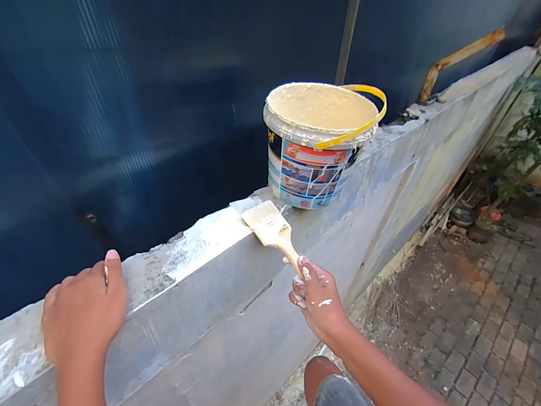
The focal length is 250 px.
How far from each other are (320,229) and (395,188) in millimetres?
576

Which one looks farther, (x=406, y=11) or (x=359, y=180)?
(x=406, y=11)

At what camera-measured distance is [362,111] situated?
1.623 feet

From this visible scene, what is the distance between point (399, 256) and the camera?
2557 millimetres

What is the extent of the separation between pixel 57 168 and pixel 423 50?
124.4cm

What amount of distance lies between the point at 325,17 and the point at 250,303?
0.780m

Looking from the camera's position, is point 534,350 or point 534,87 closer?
point 534,87

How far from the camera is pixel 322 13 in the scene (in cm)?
65.0

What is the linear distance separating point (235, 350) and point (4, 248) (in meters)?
0.597

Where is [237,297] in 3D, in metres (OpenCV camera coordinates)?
(-0.071, 0.205, 0.536)

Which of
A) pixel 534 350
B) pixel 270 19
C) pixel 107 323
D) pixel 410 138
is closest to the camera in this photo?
pixel 107 323

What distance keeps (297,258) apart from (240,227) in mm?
118

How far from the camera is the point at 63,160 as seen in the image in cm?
42.4

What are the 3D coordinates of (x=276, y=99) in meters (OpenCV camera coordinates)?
(0.013, -0.208, 0.496)

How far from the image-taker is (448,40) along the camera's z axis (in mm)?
1043

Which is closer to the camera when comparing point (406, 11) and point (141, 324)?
point (141, 324)

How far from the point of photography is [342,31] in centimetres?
64.8

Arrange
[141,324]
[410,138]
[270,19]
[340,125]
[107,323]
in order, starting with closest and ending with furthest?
[107,323]
[141,324]
[340,125]
[270,19]
[410,138]

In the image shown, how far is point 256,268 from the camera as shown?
53.6 centimetres

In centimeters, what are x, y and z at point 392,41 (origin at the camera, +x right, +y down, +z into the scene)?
(45.9, -60.4, 92.6)

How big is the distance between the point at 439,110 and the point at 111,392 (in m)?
1.219

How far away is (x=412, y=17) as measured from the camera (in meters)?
0.874

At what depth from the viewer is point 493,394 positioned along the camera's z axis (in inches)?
66.41
